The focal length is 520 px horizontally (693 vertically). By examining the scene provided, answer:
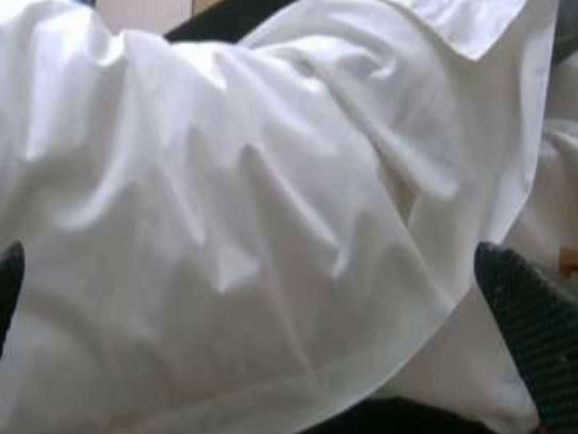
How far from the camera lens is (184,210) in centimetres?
34.5

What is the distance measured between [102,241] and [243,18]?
9.62 inches

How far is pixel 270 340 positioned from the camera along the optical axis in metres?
0.388

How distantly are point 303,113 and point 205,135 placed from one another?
91 millimetres

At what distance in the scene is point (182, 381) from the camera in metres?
0.352

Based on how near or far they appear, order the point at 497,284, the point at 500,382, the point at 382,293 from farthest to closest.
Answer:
the point at 500,382 > the point at 382,293 > the point at 497,284

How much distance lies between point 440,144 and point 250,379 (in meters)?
0.210

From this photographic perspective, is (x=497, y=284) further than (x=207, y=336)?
No

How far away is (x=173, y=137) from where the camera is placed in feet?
1.163

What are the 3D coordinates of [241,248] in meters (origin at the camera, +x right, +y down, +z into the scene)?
(-0.035, 0.017, 0.371)

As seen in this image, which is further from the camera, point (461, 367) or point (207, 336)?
point (461, 367)

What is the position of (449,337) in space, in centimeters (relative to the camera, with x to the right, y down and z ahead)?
(16.2, 9.5, 56.3)

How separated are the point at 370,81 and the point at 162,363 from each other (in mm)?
240

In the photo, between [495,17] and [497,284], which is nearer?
[497,284]

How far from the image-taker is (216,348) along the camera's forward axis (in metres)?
0.364

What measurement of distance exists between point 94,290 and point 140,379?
58 mm

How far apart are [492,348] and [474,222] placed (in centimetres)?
19.8

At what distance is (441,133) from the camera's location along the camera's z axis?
1.464 ft

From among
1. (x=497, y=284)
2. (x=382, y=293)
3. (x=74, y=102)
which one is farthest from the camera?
(x=382, y=293)

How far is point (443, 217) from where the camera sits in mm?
442

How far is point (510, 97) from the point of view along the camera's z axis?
0.468 m

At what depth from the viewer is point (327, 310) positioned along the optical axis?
0.410 meters

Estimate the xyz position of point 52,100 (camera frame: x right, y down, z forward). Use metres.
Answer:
(-0.145, -0.054, 0.301)
